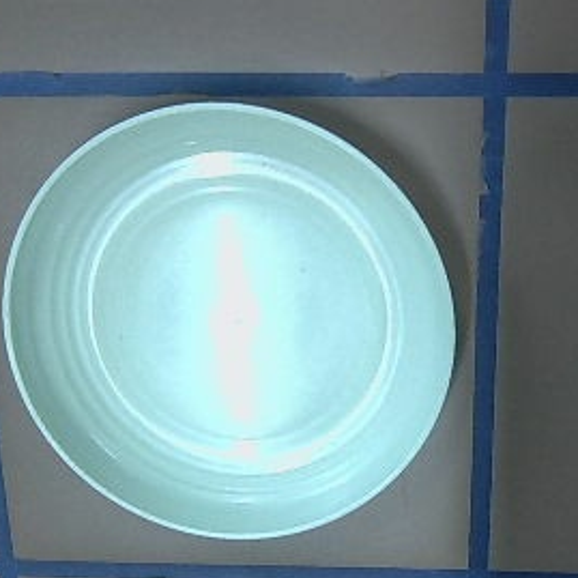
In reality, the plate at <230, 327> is 20 centimeters wide.
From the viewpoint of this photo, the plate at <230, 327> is 45 centimeters away.
